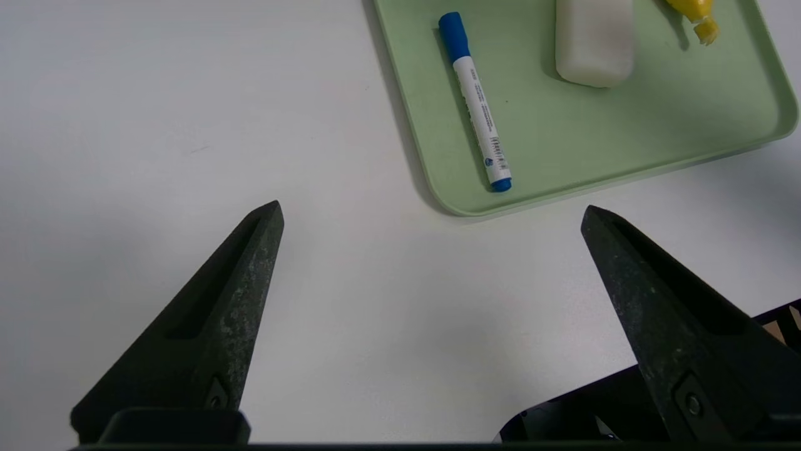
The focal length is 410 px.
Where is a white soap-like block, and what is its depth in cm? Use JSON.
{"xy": [593, 42], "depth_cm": 32.1}
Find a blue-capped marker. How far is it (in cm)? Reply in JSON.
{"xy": [476, 104], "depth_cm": 30.4}
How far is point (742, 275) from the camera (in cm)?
34.7
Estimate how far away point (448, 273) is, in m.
0.293
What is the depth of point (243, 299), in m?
0.091
